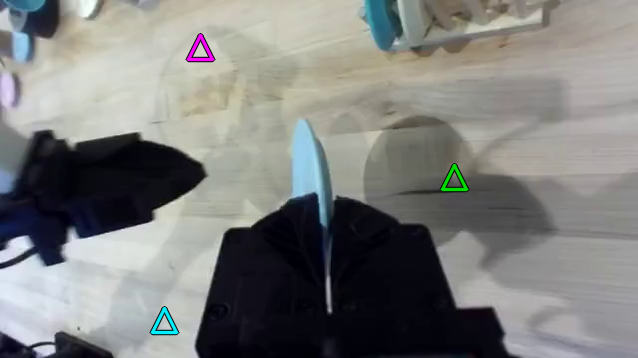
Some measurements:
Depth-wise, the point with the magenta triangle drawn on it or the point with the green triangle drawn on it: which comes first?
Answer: The point with the green triangle drawn on it, it seems.
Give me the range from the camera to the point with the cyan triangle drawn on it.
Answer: The camera is 53.9 centimeters from the point with the cyan triangle drawn on it.
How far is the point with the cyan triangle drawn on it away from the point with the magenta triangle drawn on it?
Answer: That's roughly 39.4 centimeters.
